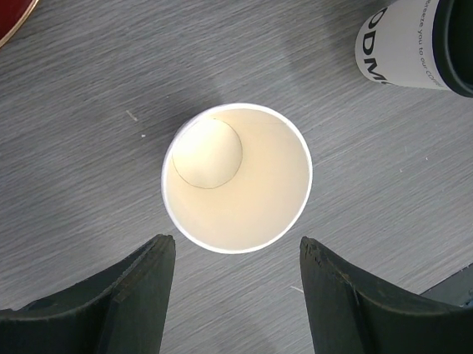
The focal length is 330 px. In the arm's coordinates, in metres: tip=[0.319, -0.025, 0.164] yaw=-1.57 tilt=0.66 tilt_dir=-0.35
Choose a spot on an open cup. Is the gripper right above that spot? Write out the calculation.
Open cup: pixel (237, 177)
Spot straight below the gripper: (194, 180)
Offset right in the image ≈ 0.037 m
Offset up in the image ≈ 0.002 m
Image right, in the arm's axes = (cos(yaw), sin(yaw)) = (cos(-1.57), sin(-1.57)) = (0.001, -1.000)
Image up, in the arm's axes = (-sin(yaw), cos(yaw)) = (1.000, 0.001)
Move = offset right × image right + offset up × image up = 0.037 × (0.001, -1.000) + 0.002 × (1.000, 0.001) = (0.002, -0.037) m
New position = tip + move = (0.319, -0.025) + (0.002, -0.037) = (0.321, -0.062) m
Distance to move = √(0.002² + (-0.037)²) = 0.037 m
Lined up (within 0.02 m)? 0.037 ≥ 0.02, so no
